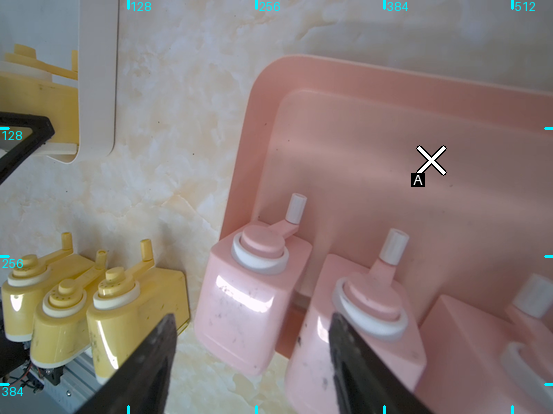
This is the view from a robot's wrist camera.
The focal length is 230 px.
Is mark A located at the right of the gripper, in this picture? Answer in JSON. {"answer": true}
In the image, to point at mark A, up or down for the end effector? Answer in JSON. {"answer": "up"}
